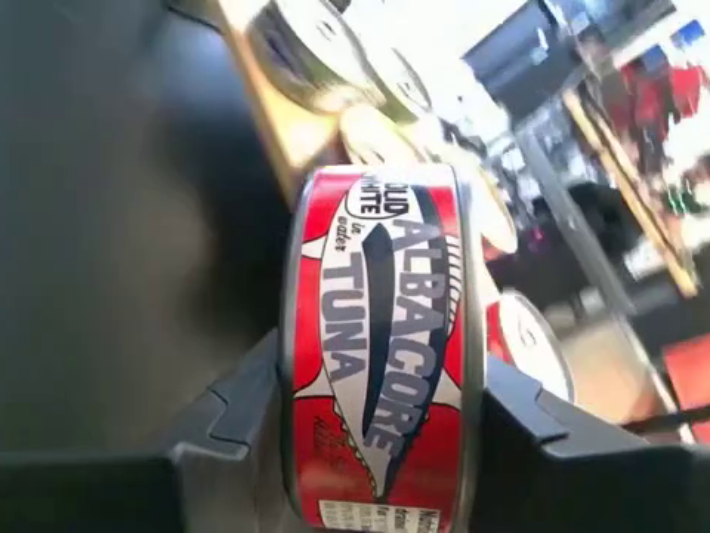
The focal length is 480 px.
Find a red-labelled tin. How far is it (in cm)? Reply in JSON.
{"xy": [383, 316], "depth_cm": 7.7}
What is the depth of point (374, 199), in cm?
8.7
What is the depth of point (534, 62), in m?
3.07
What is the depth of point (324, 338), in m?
0.08
